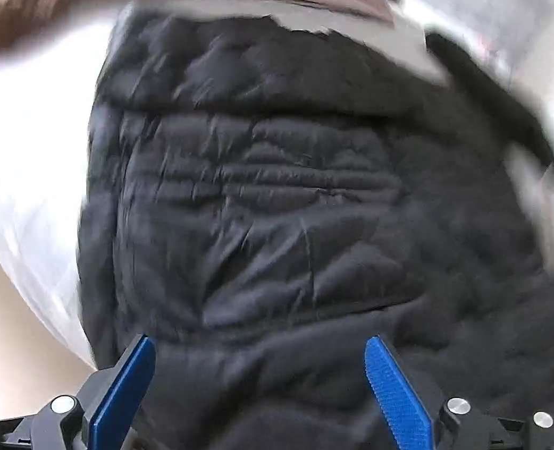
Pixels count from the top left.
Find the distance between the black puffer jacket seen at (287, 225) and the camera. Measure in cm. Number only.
21.9

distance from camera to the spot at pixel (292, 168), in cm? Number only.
25.2

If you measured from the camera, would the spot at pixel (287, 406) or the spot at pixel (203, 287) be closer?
spot at pixel (287, 406)

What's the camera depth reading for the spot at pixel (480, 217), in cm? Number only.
33.4

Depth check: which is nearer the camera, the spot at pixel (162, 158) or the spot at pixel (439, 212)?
spot at pixel (162, 158)

